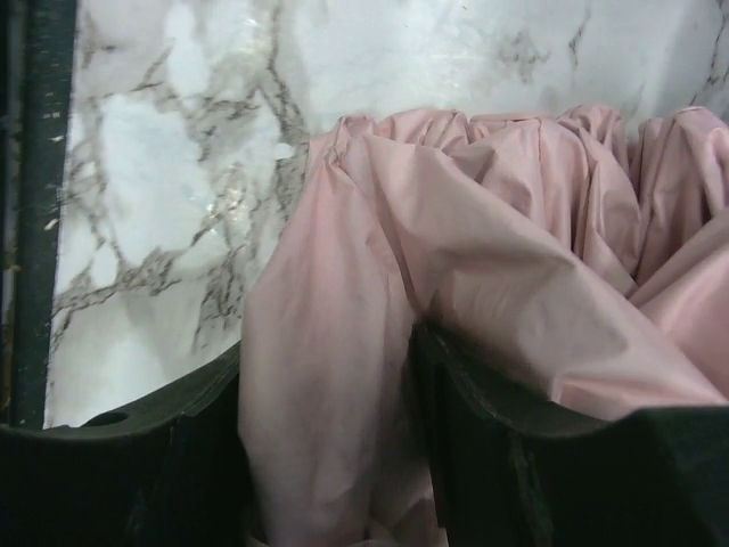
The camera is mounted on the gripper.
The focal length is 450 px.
**Tell me if the spot at pixel (540, 52) is farther away than the spot at pixel (476, 290). True or false?**
true

**Say the depth of the spot at pixel (226, 193). I need it in m. Round it. Answer in a sentence.**
It's roughly 0.16 meters from the lens.

**I want to know how far the spot at pixel (345, 188) is from the camera. I need it in m. Round it. Answer in a sentence.**
It's roughly 0.13 meters from the lens.

**If I'm looking through this camera, how far away is the spot at pixel (154, 530) in m? Round it. Answer in a sentence.**
I'd say 0.07 meters.

**At what distance from the camera does the spot at pixel (486, 130) appear in m? Round it. Tell me briefly.**
Roughly 0.15 meters from the viewpoint.

